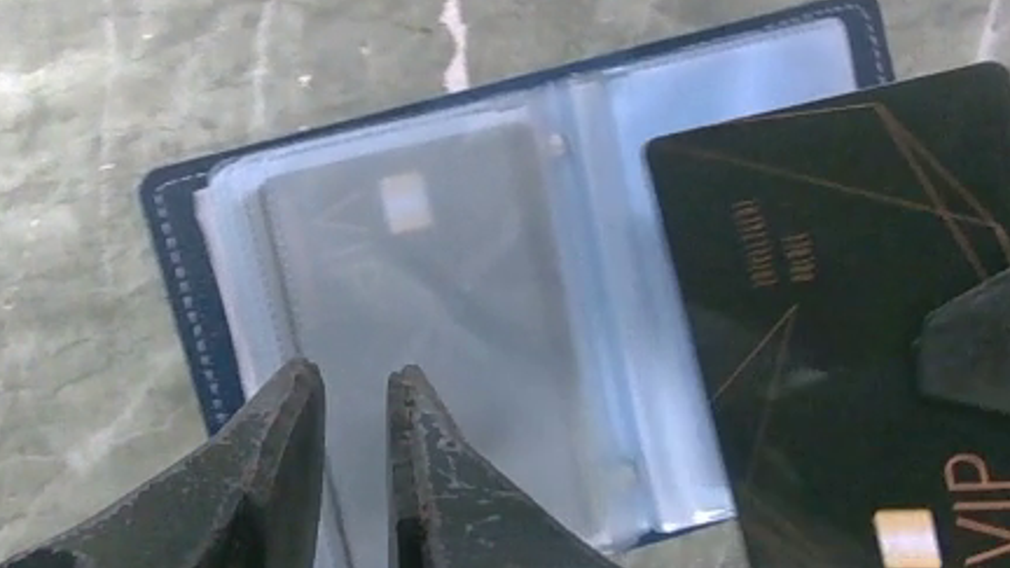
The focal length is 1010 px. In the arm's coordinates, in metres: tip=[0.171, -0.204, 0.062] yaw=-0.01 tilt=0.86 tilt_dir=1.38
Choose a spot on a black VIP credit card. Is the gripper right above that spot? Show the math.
Black VIP credit card: at (847, 206)
Spot straight below the gripper: (318, 348)
Gap right in the image: about 0.075 m
Gap up in the image: about 0.027 m
Image right, in the arm's axes = (cos(yaw), sin(yaw)) = (cos(-0.01), sin(-0.01)) = (1.000, -0.010)
Image up, in the arm's axes = (-sin(yaw), cos(yaw)) = (0.010, 1.000)
Move = gap right * image right + gap up * image up = 0.075 * (1.000, -0.010) + 0.027 * (0.010, 1.000) = (0.075, 0.026) m
New position = tip + move = (0.171, -0.204) + (0.075, 0.026) = (0.246, -0.178) m
Distance to move = sqrt(0.075^2 + 0.026^2) = 0.079 m
Lined up (within 0.02 m)? 0.079 >= 0.02, so no
